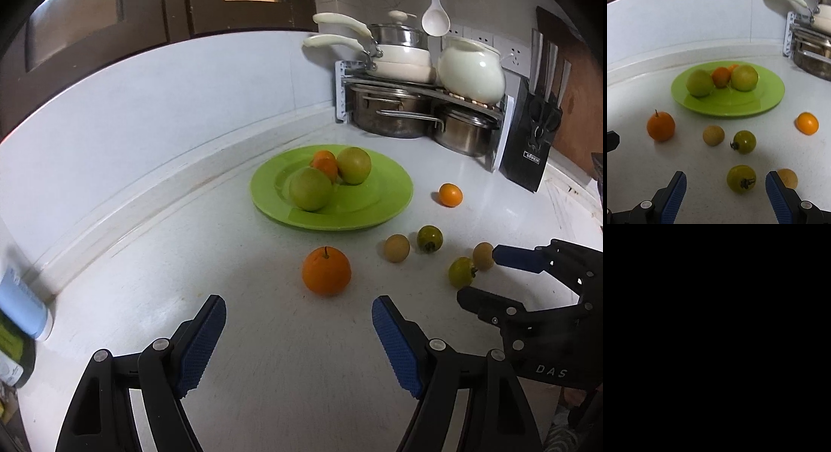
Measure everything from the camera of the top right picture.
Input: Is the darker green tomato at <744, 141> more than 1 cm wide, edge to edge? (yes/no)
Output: yes
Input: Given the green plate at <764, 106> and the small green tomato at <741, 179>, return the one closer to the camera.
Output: the small green tomato
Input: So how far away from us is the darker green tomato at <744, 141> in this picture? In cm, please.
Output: 18.0 cm
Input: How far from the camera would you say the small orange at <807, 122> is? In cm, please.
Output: 20.2 cm
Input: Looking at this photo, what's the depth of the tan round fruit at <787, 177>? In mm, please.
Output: 142 mm
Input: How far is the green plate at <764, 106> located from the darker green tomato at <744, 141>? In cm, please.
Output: 8.5 cm
